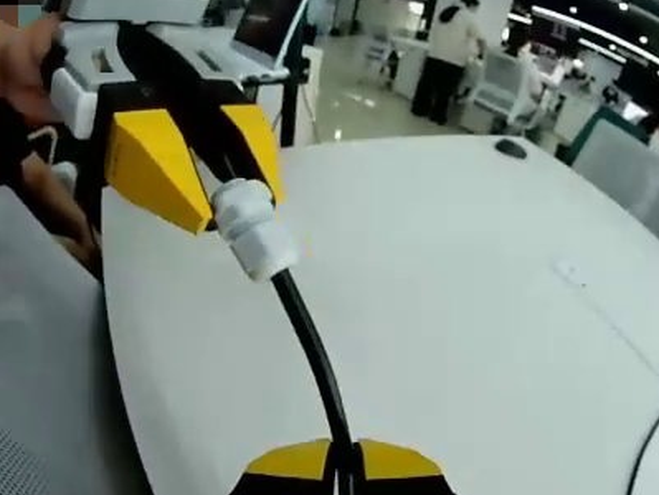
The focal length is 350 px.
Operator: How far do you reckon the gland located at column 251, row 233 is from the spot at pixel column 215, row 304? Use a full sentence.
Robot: As the crow flies, the gland located at column 251, row 233 to the spot at pixel column 215, row 304 is 26 cm.
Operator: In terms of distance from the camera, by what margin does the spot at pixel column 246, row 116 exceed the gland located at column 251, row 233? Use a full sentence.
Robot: Seen from the camera, the spot at pixel column 246, row 116 lies further off than the gland located at column 251, row 233 by about 3 cm.
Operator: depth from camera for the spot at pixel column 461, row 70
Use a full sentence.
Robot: The spot at pixel column 461, row 70 appears at a camera distance of 301 cm.
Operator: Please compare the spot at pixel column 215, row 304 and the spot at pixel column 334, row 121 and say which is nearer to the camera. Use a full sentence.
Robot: Out of the spot at pixel column 215, row 304 and the spot at pixel column 334, row 121, closest to the camera is the spot at pixel column 215, row 304.
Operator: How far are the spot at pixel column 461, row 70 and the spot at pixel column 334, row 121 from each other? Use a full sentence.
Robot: The spot at pixel column 461, row 70 and the spot at pixel column 334, row 121 are 143 cm apart.
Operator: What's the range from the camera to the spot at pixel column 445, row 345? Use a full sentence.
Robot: The distance from the camera to the spot at pixel column 445, row 345 is 33 cm.
